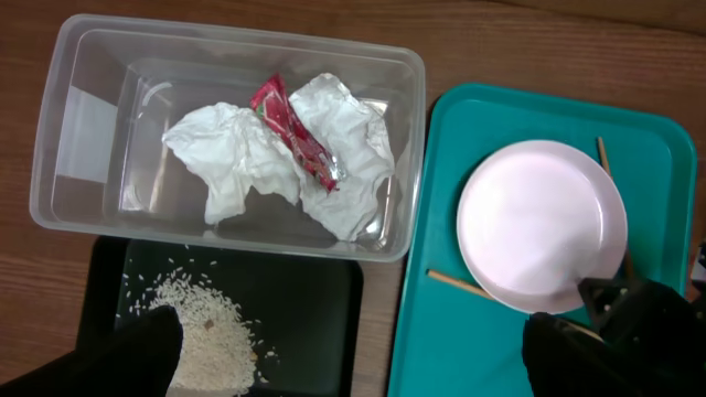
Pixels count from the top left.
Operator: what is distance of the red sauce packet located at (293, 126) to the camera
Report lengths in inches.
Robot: Around 14.3 in.
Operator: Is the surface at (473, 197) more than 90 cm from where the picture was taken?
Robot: Nope
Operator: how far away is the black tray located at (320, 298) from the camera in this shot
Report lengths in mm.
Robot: Roughly 392 mm.
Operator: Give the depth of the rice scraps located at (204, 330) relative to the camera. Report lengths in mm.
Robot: Looks like 384 mm.
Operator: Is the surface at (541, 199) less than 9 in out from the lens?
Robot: Nope
